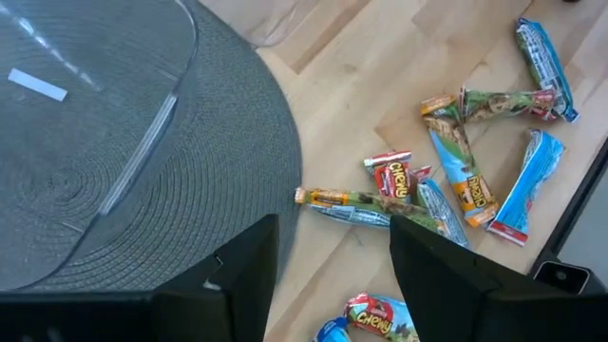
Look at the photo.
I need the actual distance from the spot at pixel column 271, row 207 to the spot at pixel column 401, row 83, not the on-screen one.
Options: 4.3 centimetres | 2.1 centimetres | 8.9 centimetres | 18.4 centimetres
18.4 centimetres
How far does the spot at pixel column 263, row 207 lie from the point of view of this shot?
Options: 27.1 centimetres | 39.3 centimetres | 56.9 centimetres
27.1 centimetres
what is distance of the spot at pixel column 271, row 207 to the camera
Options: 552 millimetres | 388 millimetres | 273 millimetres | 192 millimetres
273 millimetres
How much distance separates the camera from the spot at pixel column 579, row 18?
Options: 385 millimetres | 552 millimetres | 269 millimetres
385 millimetres
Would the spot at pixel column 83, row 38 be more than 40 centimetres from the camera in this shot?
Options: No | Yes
No
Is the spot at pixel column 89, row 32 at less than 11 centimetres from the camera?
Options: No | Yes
No
